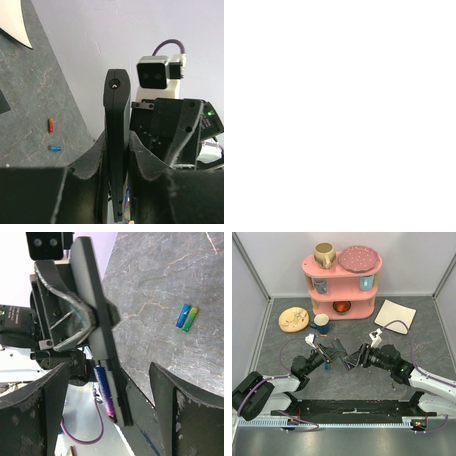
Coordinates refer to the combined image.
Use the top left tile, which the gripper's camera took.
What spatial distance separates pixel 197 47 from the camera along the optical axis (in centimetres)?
71.7

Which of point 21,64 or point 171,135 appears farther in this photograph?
point 21,64

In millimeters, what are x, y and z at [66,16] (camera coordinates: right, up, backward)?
(-181, 375, -728)

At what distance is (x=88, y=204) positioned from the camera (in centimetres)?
5.5

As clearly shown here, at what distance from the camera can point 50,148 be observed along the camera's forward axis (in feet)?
1.467

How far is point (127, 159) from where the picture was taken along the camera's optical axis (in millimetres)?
115

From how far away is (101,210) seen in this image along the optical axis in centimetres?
8.1

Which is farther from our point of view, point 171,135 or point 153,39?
point 153,39

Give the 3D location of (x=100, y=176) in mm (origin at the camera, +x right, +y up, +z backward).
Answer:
(-5, -27, -76)

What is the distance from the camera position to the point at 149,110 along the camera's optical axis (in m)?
0.254

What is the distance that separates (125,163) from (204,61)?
29.67 inches

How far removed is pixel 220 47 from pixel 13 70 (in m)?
0.740

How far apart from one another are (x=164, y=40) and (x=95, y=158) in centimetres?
73.6

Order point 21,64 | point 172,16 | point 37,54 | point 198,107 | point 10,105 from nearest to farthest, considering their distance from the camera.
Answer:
point 198,107 → point 10,105 → point 21,64 → point 37,54 → point 172,16

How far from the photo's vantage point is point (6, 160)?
1.017ft

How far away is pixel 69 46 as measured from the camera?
2.453 feet

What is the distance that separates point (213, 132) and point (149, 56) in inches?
5.96
